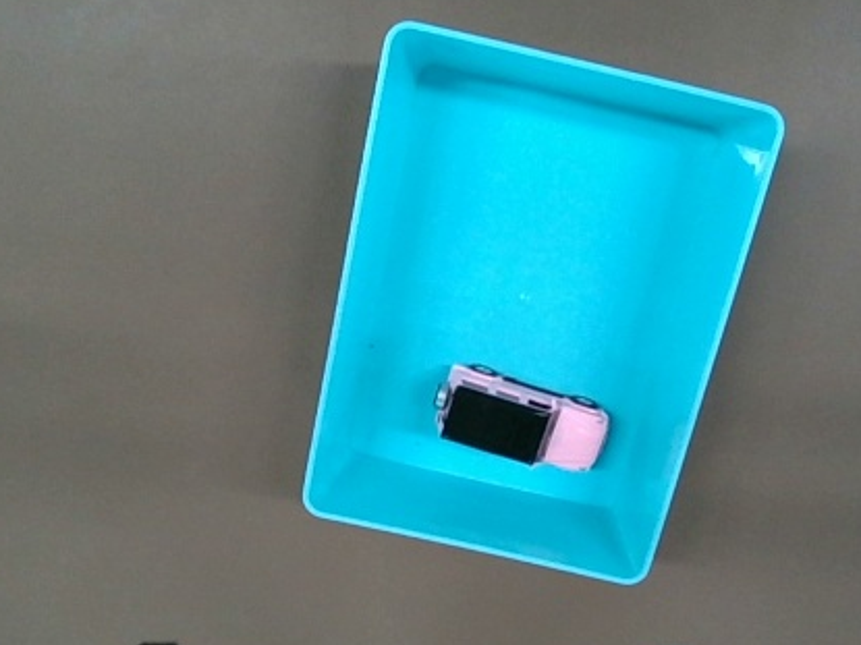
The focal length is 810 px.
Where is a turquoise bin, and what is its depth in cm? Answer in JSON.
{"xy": [534, 227], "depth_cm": 57.9}
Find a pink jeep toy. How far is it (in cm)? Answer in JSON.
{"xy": [523, 419], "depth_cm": 57.3}
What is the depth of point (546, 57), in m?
0.461
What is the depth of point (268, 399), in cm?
62.1
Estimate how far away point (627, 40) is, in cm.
54.6
